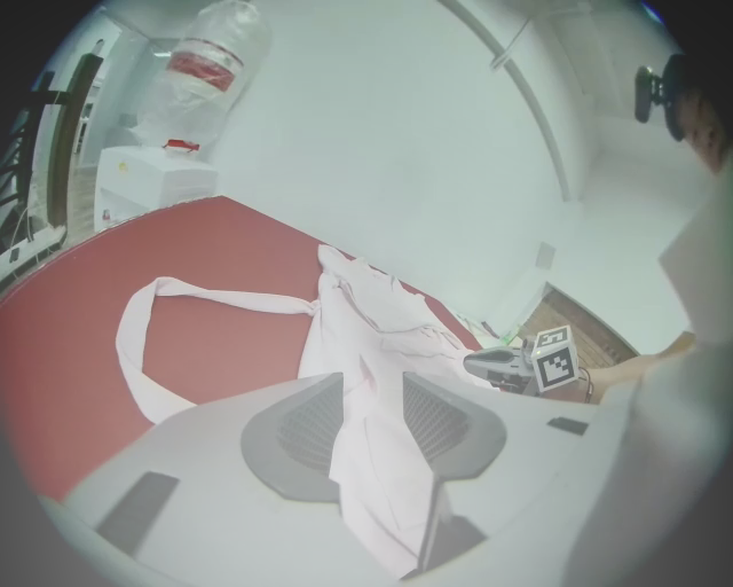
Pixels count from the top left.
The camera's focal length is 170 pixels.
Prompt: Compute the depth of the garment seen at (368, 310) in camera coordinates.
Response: 356 mm

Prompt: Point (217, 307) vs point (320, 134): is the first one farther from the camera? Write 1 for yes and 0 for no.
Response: 0

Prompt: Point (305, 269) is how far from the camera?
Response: 380 mm

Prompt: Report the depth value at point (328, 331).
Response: 235 mm

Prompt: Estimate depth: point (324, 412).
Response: 90 mm

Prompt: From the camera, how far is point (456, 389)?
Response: 77 mm

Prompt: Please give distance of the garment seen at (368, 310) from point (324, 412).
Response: 268 mm

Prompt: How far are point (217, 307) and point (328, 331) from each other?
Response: 146 mm

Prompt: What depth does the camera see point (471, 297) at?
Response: 1103 mm

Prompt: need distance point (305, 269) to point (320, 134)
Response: 491 mm

